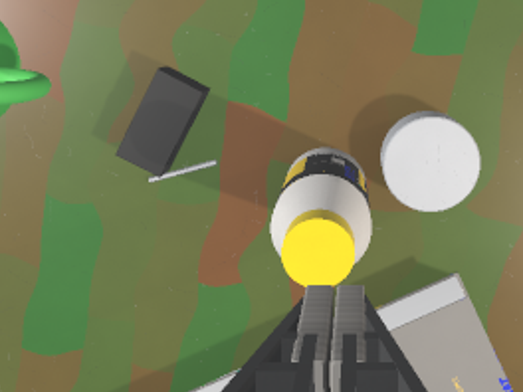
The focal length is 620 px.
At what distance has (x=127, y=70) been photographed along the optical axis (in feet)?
1.150

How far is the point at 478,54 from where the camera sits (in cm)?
32.2

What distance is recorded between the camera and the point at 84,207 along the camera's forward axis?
0.376m

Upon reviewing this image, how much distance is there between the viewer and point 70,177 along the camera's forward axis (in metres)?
0.372

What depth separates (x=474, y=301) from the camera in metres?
0.362

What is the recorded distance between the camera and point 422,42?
0.324 m
